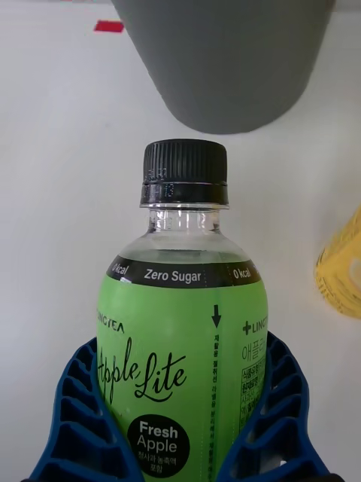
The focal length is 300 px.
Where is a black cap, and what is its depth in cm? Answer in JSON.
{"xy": [173, 171], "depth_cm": 10.9}
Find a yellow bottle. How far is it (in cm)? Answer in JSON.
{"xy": [338, 272], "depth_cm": 17.0}
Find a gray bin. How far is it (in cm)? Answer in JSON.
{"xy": [206, 65], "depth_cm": 20.6}
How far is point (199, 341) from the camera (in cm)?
9.3
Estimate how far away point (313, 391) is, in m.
0.210
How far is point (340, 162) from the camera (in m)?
0.253
